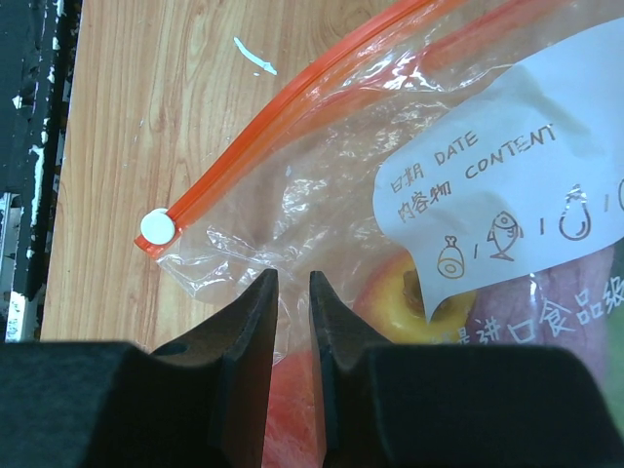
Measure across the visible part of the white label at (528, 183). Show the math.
Physical size ≈ 5.0 cm
Edges: (486, 89), (564, 261)
Apparent size = √((564 − 486)² + (261 − 89)²) = 189 px
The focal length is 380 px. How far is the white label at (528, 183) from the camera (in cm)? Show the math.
Distance = focal length × physical size / apparent size = 380 × 5.0 / 189 = 10.1 cm
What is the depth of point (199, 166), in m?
0.22
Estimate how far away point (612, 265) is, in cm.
9.4
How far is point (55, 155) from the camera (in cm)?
22.8
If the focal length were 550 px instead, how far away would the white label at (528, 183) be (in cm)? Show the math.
Distance = focal length × physical size / apparent size = 550 × 5.0 / 189 = 14.6 cm
